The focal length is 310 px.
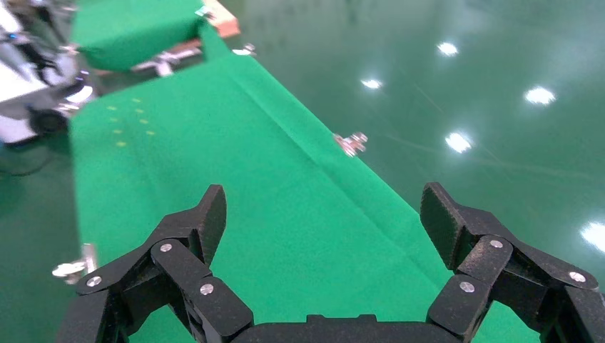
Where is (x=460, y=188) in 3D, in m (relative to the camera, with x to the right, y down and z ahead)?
(0.295, 0.025, 0.586)

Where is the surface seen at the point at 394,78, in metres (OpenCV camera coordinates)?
(0.241, -0.258, 0.829)

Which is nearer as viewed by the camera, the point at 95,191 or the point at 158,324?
the point at 158,324

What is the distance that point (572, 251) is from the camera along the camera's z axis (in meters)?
0.484

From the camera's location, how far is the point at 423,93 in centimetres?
77.2

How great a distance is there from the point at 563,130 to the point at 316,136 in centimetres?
51.5

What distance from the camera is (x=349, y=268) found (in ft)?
1.696

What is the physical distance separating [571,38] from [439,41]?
0.331m

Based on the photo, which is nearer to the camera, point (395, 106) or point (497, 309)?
point (497, 309)

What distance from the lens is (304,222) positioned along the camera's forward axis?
1.914 feet

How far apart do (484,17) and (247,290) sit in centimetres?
104.0

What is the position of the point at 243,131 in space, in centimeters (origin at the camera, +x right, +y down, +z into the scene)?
(-15.2, -10.8, 77.9)

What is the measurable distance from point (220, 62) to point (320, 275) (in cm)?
80.0

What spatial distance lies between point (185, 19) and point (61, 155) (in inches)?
42.67

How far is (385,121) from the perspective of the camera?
729 millimetres

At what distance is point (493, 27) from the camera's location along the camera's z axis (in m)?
0.911

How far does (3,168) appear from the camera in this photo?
1.702 m

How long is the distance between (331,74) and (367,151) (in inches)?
12.49

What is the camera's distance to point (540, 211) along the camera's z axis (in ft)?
1.756

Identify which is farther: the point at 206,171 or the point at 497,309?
the point at 206,171

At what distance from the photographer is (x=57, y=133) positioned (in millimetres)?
1833
